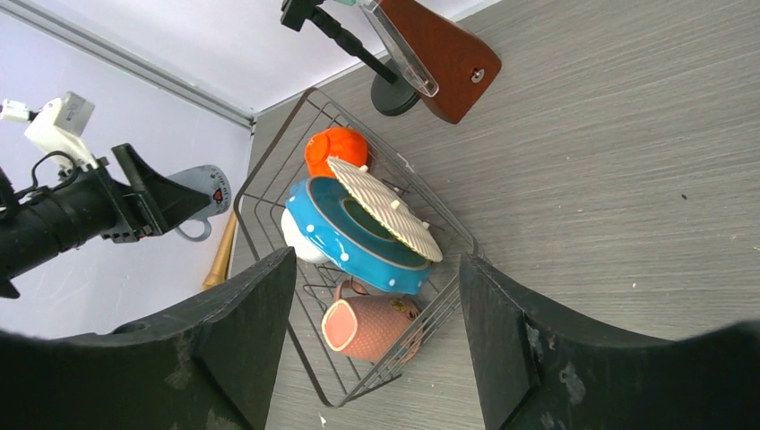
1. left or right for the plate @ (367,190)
left
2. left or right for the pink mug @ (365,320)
left
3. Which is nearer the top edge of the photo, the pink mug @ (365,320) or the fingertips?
the fingertips
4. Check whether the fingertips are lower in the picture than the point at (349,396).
nope
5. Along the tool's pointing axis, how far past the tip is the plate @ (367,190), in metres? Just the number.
0.190
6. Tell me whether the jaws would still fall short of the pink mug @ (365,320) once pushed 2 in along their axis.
yep
